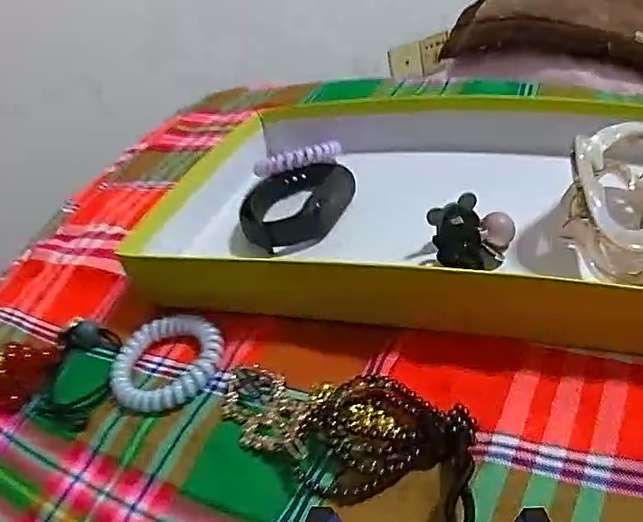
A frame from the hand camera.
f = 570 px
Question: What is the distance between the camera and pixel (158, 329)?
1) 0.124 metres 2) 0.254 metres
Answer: 2

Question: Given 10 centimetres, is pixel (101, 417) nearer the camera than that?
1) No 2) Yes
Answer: 1

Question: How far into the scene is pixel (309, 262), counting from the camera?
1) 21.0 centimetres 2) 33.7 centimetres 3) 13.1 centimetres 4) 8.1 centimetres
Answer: 1

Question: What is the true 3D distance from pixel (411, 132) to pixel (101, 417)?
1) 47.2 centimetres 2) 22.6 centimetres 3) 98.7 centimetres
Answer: 2

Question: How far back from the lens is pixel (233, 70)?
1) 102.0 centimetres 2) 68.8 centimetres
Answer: 1

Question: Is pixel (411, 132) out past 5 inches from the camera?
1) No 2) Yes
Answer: 2

